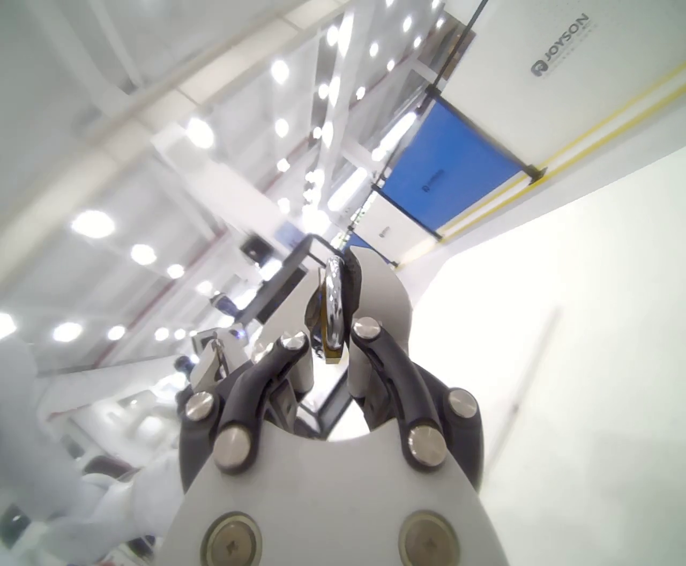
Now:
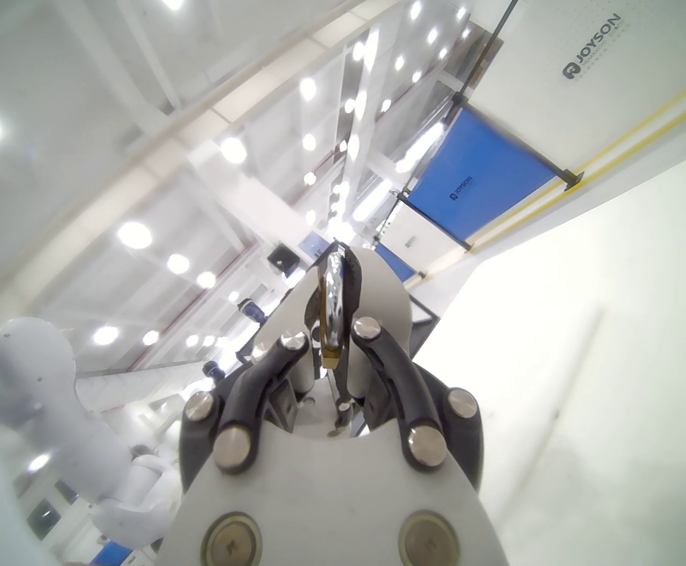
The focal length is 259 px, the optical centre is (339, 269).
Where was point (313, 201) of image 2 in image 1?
[286, 188]
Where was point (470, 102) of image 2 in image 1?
[442, 95]
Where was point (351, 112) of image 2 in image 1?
[325, 98]
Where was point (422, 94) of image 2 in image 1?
[396, 83]
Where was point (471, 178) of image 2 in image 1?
[443, 171]
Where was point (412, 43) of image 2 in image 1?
[387, 30]
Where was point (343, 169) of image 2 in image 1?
[318, 157]
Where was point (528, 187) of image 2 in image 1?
[496, 180]
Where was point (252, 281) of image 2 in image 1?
[224, 271]
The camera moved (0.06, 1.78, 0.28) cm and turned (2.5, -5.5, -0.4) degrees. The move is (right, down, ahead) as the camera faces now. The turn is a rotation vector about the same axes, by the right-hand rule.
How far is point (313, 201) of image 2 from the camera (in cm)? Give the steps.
Match in image 1: (286, 188)
Lens distortion: small
Corrected for the turn = (286, 188) rotated by (-2.5, 5.5, 0.4) degrees = (312, 201)
Shift in x = 312 - 313 = -1 px, too small to triangulate
Depth ≈ 618.2 cm
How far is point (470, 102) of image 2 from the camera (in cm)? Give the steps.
Match in image 1: (442, 95)
Lens distortion: small
Corrected for the turn = (442, 95) rotated by (-2.5, 5.5, 0.4) degrees = (470, 105)
Shift in y = 105 - 102 = 3 px, too small to triangulate
Depth ≈ 195.2 cm
